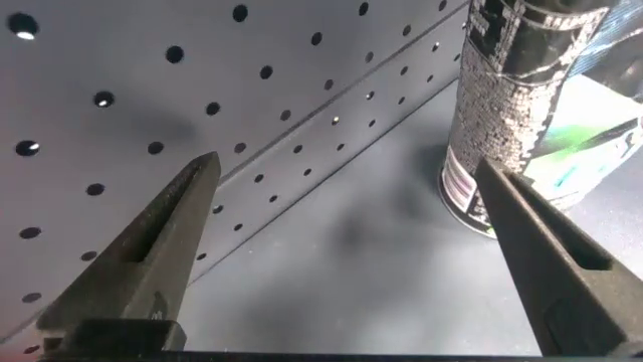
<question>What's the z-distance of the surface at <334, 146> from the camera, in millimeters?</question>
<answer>185 mm</answer>
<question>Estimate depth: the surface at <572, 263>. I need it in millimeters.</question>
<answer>78 mm</answer>
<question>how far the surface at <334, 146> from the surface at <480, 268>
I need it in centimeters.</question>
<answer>9.8 cm</answer>
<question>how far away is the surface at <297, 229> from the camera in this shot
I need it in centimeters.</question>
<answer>18.7 cm</answer>
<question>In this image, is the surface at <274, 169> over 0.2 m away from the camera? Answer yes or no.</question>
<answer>No</answer>
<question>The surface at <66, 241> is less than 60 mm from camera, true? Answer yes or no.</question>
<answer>No</answer>
